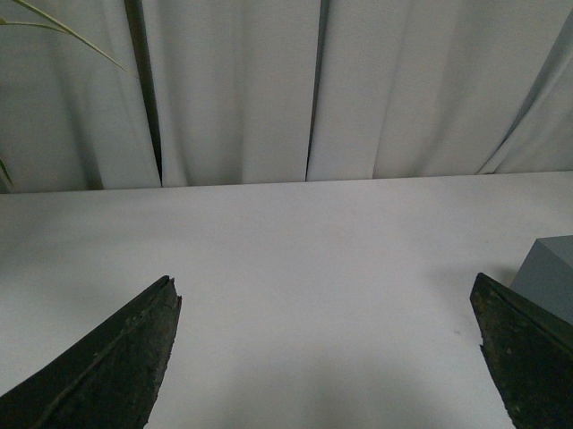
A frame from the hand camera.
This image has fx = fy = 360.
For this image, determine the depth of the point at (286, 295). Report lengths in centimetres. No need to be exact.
36 cm

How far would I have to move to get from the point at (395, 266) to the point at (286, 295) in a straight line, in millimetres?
134 mm

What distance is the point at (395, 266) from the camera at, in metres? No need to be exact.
0.41 m

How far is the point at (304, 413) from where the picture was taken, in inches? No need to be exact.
10 in

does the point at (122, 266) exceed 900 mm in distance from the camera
Nope

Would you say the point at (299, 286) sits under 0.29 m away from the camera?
Nope

